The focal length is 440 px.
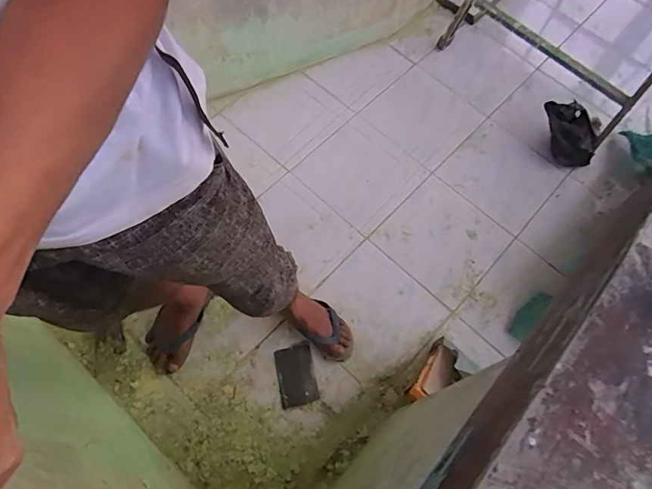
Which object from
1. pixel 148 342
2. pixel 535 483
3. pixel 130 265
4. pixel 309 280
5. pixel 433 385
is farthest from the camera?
pixel 309 280

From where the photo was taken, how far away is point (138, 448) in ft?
2.895

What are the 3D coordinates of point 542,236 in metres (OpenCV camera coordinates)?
(0.577, -0.022, 1.178)

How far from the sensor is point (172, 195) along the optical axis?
0.450 meters

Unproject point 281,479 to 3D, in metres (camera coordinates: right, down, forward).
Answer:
(-0.096, 0.512, 0.961)

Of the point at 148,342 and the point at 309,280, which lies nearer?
the point at 148,342

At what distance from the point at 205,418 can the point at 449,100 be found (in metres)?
1.112

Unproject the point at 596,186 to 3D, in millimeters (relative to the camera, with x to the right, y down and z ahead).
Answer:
(703, -150, 1147)

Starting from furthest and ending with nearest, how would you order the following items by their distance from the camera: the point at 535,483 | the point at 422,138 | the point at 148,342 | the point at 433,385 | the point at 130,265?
1. the point at 422,138
2. the point at 148,342
3. the point at 433,385
4. the point at 130,265
5. the point at 535,483

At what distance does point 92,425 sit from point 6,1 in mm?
727

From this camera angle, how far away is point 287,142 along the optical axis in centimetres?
144.1

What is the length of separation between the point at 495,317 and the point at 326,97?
83.7 centimetres

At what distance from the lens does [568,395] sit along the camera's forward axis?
181mm

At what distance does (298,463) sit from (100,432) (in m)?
0.418

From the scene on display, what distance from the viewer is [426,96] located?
4.542 ft

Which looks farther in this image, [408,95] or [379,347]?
[408,95]

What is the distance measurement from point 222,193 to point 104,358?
0.750 meters

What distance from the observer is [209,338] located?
1.087 m

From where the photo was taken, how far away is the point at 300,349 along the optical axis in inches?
42.34

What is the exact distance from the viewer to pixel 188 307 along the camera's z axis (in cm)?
103.9

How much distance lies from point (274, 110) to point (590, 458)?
55.74 inches

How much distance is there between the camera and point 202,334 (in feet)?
3.576

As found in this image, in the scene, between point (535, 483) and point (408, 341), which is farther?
point (408, 341)
